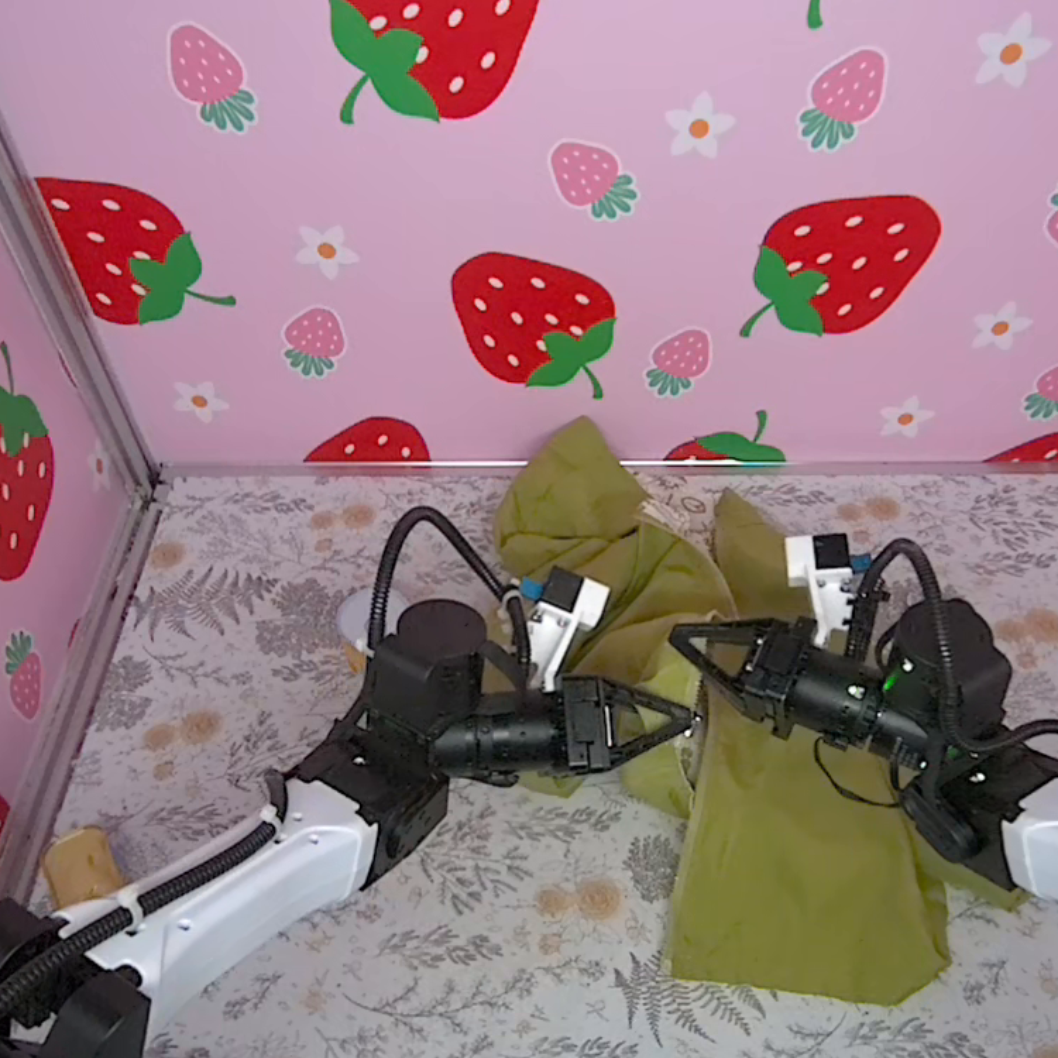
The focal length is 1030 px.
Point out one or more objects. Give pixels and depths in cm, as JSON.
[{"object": "small white-lidded can", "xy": [354, 624], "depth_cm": 102.5}]
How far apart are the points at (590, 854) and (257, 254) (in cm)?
68.7
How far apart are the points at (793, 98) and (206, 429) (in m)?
0.751
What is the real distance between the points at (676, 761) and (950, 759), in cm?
29.6
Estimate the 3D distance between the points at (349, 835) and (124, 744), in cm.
52.7
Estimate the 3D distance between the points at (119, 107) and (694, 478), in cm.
71.2
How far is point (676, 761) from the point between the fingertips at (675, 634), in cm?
17.6
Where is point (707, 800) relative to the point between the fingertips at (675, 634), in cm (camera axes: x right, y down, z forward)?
4.2, 15.6, 13.9
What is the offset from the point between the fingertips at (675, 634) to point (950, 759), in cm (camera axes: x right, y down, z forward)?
16.1, 7.1, -12.3
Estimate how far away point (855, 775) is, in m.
0.711
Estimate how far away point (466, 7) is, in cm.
88.0
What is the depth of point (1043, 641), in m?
1.088
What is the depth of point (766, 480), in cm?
124.0
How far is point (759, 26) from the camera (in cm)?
89.1
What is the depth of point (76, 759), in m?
1.007
